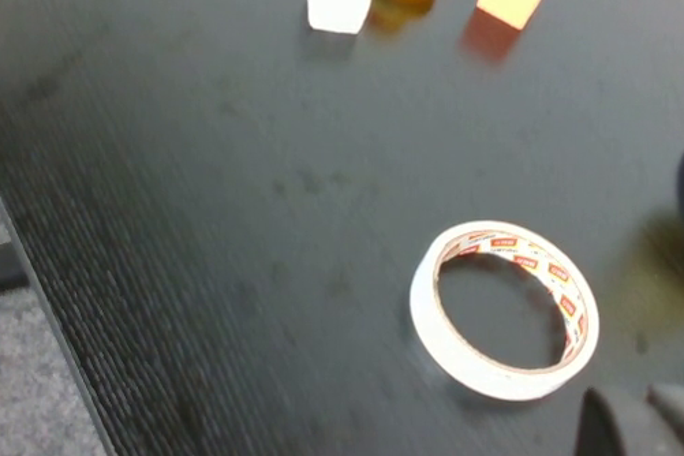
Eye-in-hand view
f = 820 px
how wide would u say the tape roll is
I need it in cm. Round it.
Somewhere near 9 centimetres.
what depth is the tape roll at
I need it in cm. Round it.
I'd say 42 centimetres.
